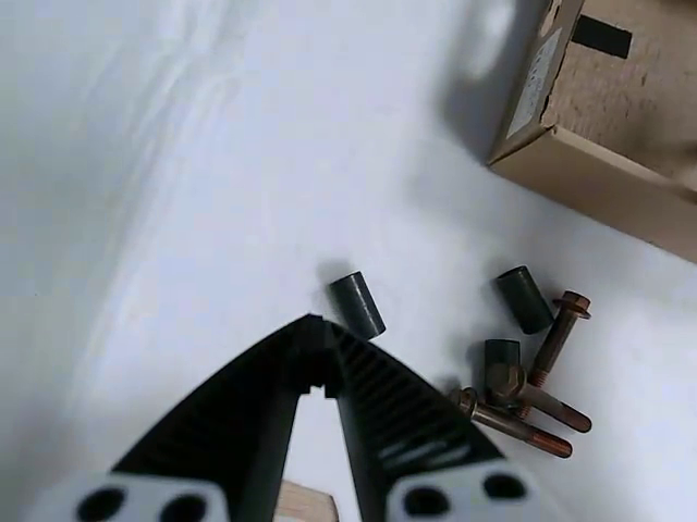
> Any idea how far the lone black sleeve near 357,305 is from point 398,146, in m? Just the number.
0.096
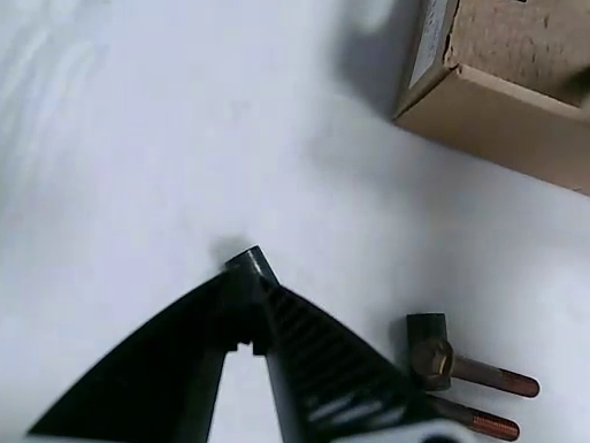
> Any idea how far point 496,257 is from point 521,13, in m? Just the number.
0.144
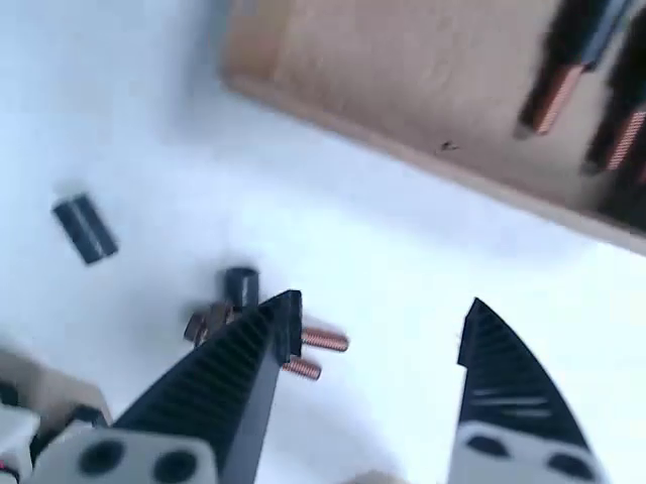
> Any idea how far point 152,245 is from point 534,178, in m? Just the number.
0.185
